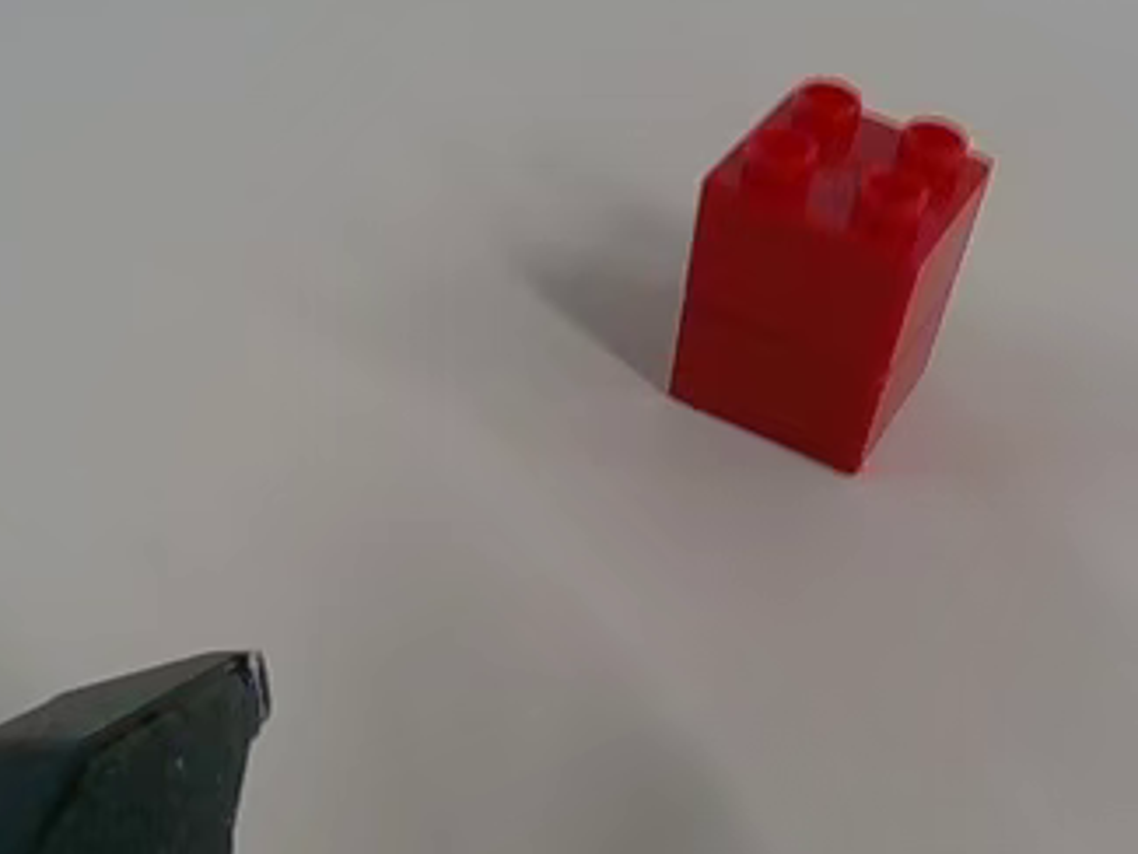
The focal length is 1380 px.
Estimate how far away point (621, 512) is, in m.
0.19
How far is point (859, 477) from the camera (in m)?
0.20
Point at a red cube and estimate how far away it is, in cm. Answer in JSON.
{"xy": [831, 271], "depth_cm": 17.4}
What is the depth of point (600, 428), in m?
0.20
